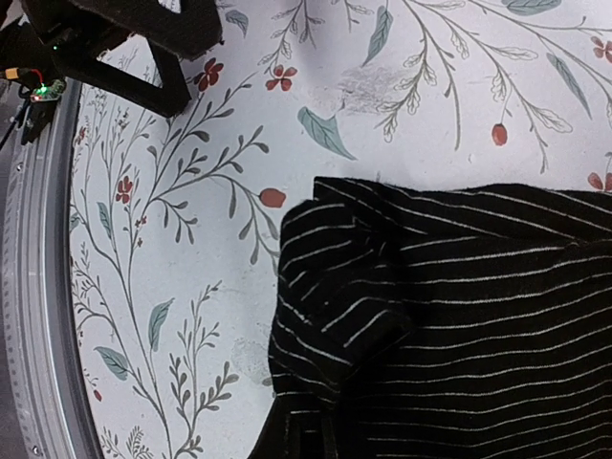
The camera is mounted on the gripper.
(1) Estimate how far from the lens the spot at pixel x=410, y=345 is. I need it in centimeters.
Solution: 8.1 cm
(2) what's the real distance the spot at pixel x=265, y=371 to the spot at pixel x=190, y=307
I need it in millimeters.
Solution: 42 mm
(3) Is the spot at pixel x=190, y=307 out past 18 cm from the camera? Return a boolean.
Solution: False
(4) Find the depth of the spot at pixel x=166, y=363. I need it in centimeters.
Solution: 12.8 cm
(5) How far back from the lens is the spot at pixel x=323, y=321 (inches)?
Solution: 2.9 in
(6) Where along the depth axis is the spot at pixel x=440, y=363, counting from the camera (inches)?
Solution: 3.0 in
